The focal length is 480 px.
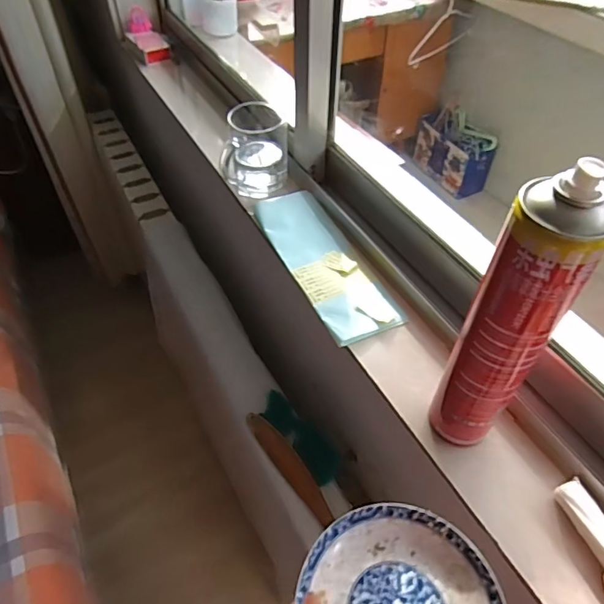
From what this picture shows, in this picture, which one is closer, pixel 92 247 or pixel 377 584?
pixel 377 584

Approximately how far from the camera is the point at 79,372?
1756 millimetres

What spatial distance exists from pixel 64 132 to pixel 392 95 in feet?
4.429

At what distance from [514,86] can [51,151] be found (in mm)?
1674

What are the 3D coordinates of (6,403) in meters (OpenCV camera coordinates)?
(-0.643, 0.222, 1.055)

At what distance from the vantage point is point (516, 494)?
1.590 feet

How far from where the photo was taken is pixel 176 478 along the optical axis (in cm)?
131.0

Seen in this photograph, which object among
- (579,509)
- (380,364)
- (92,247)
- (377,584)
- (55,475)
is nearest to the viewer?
(377,584)

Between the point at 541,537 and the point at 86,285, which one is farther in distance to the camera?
the point at 86,285

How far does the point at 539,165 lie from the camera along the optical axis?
76.65 inches

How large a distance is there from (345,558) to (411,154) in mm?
2185

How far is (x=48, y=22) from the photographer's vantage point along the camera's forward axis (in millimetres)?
1145

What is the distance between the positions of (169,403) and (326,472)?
0.895 m

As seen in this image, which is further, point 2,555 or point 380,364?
point 2,555

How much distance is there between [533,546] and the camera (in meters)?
0.454

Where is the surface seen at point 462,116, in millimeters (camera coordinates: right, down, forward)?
(697, -803, 2100)

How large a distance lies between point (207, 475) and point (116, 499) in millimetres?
255

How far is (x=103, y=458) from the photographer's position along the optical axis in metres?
1.421

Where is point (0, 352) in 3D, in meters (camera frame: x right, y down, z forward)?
(-0.690, 0.116, 1.109)

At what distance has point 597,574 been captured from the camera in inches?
16.91

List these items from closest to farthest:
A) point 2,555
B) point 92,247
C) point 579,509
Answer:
point 579,509
point 2,555
point 92,247

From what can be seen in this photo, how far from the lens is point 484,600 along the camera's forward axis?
14.68 inches

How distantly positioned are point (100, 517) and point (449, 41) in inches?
82.10
